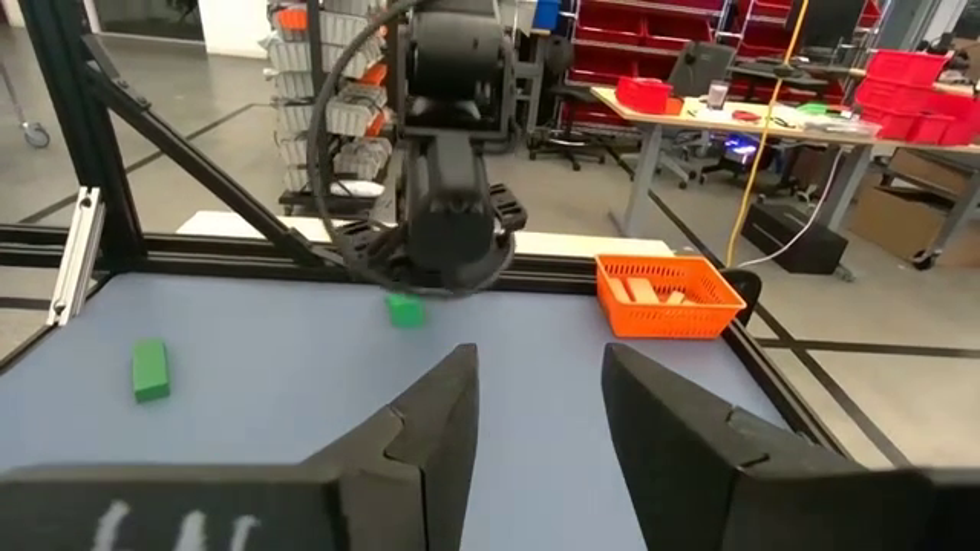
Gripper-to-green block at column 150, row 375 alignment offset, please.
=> 12.2 inches to the left, 6.9 inches down
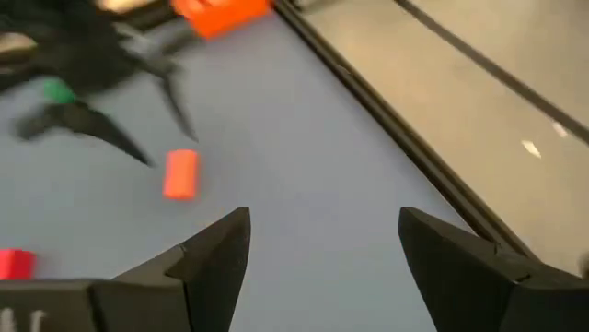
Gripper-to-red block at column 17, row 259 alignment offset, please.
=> 12.1 inches to the left, 5.8 inches down
